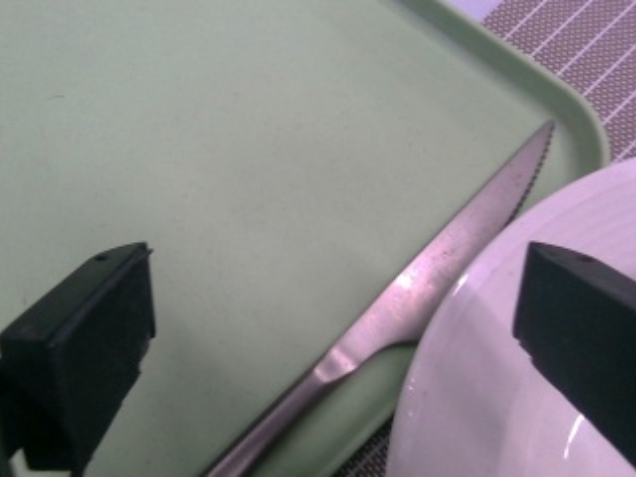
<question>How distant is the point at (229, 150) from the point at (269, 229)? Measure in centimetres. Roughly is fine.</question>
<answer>4 cm</answer>
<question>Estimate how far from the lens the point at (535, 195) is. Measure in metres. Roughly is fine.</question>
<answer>0.16 m</answer>
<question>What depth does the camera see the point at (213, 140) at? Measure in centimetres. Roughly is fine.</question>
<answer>18 cm</answer>
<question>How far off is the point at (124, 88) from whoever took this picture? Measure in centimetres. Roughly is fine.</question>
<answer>19 cm</answer>
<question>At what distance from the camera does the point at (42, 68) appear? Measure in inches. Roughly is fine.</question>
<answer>8 in</answer>
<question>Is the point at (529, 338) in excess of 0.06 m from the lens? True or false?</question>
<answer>true</answer>
